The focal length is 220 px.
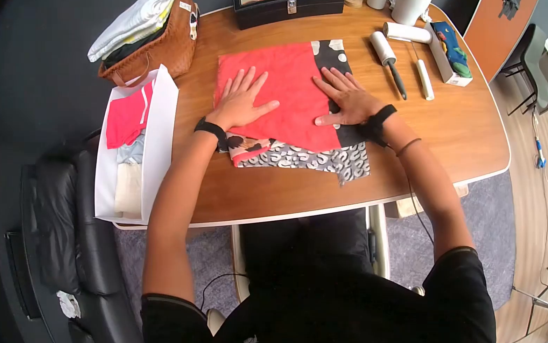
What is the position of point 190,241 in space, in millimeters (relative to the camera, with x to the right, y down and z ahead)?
(-541, 445, 1249)

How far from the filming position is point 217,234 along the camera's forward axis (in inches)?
48.91

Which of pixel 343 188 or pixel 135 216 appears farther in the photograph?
pixel 135 216

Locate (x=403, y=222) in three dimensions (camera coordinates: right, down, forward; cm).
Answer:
(74.9, 29.8, 106.0)

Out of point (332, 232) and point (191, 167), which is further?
point (332, 232)

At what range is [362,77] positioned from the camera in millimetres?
475

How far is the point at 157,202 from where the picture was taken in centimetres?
32.5

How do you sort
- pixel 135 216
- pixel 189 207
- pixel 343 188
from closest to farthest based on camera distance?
pixel 189 207
pixel 343 188
pixel 135 216

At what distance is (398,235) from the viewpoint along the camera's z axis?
3.447 ft

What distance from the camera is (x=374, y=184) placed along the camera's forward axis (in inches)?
16.99

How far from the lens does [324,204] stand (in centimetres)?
45.2

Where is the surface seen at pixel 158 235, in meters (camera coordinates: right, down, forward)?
(-0.185, 0.101, 0.296)

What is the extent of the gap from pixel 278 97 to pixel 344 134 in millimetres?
177

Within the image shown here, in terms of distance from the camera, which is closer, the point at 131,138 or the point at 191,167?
the point at 191,167

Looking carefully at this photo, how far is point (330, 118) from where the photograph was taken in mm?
450

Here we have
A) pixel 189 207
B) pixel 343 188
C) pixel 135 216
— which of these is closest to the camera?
pixel 189 207

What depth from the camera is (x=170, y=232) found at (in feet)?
0.993

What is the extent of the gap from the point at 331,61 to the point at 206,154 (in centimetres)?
39.1

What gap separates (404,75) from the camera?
0.465 m

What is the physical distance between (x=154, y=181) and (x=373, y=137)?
497 millimetres

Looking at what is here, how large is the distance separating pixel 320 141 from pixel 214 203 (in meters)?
0.294

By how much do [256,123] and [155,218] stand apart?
0.979 ft

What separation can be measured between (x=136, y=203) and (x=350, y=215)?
598mm
